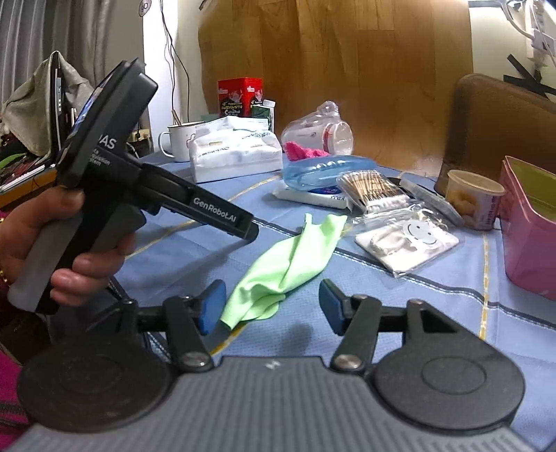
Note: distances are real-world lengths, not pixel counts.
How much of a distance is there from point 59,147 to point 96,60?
500 millimetres

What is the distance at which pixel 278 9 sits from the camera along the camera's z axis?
0.50m

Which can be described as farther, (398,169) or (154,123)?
(154,123)

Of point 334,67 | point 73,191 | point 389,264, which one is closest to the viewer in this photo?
point 73,191

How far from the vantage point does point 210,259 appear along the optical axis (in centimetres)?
23.4

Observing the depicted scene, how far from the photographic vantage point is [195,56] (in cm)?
71.0

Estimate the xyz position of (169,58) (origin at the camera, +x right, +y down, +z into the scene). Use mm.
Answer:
(-360, -586, 730)

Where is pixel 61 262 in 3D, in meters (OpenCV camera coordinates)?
(-0.135, 0.024, 0.125)

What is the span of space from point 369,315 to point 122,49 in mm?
1103

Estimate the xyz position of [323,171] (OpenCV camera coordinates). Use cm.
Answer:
(6.5, -6.7, 31.6)

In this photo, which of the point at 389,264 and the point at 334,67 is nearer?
the point at 389,264

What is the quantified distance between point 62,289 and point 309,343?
165 mm

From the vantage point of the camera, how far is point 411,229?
0.23 meters

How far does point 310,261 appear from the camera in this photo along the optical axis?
0.658 feet

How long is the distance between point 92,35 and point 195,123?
0.91m

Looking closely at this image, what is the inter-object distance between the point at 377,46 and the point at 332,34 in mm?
111

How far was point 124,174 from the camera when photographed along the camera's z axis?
127 millimetres

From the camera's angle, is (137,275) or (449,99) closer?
(137,275)

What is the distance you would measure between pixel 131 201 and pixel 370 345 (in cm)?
14.3

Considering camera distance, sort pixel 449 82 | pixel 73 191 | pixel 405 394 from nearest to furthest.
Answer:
pixel 405 394
pixel 73 191
pixel 449 82

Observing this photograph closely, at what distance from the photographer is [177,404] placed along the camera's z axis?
0.04m

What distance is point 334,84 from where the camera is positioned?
53.7 cm

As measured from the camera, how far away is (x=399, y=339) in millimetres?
137
